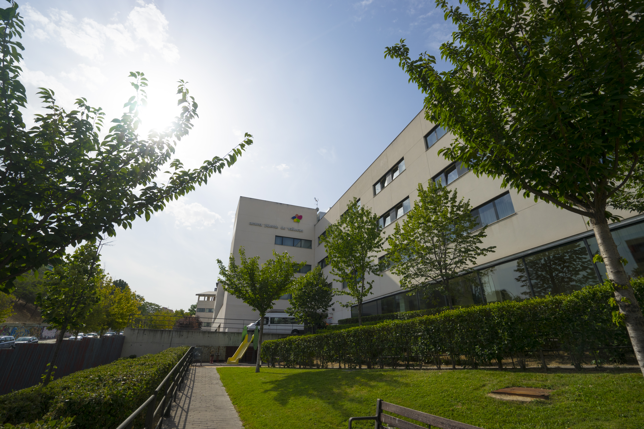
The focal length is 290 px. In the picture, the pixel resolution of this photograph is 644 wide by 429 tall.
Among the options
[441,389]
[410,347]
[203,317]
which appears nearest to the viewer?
[441,389]

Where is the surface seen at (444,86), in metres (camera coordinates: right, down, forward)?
(2.47, -2.59, 5.88)

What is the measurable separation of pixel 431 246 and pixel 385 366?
217 inches

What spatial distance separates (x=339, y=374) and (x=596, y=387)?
7779 mm

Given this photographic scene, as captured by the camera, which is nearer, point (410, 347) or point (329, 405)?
point (329, 405)

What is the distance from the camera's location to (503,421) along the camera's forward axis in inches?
194

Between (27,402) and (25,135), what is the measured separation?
12.7 ft

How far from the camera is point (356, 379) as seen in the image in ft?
31.7

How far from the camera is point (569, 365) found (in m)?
7.58

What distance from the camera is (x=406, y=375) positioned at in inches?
354

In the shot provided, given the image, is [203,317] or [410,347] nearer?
[410,347]

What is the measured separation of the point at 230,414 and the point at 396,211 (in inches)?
670

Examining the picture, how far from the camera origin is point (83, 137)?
4355 mm

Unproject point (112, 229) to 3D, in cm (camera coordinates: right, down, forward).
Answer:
(-307, 22, 427)

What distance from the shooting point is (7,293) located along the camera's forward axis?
353 cm

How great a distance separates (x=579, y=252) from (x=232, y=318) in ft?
104

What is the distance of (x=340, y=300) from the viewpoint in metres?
29.0

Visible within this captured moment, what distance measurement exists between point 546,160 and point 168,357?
12605 mm

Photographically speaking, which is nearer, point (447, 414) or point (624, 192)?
point (447, 414)

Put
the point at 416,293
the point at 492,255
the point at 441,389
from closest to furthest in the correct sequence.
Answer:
the point at 441,389 → the point at 492,255 → the point at 416,293

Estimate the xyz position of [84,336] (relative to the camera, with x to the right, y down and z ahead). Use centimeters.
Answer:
(-3368, 1731, 4122)

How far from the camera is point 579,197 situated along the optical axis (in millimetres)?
4605

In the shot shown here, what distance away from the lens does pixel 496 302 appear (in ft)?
27.6
